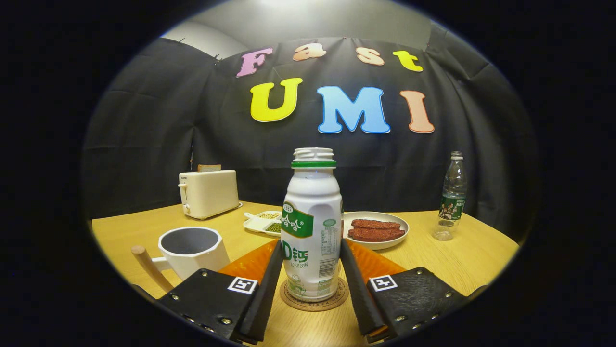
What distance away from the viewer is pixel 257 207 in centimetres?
60.9

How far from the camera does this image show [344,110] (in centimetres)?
72.5

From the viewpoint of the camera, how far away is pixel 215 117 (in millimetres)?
892

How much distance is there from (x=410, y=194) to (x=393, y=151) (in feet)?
0.875

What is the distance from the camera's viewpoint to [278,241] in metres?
0.135

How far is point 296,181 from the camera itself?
115 millimetres

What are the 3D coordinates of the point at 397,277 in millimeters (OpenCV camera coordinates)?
(50, 66, 65)

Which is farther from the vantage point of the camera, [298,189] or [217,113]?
[217,113]

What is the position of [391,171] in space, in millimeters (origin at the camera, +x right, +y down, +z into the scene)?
(387, -41, 699)

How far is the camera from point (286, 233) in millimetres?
117

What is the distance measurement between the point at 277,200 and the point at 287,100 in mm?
642

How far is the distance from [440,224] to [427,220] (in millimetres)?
113

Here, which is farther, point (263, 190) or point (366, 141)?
point (263, 190)

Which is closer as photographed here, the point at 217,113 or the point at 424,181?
the point at 424,181

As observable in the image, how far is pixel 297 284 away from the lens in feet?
0.384

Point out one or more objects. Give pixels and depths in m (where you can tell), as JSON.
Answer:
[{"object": "orange mat", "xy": [250, 263], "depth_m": 0.094}, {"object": "white drink bottle", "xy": [312, 226], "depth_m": 0.109}, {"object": "round cork coaster", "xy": [314, 305]}, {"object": "toaster", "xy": [208, 193], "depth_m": 0.474}, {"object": "white cup", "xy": [190, 250], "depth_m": 0.129}, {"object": "divided snack dish", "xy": [263, 222], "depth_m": 0.399}]

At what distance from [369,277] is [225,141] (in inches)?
41.14

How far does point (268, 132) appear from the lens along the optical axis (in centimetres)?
81.0
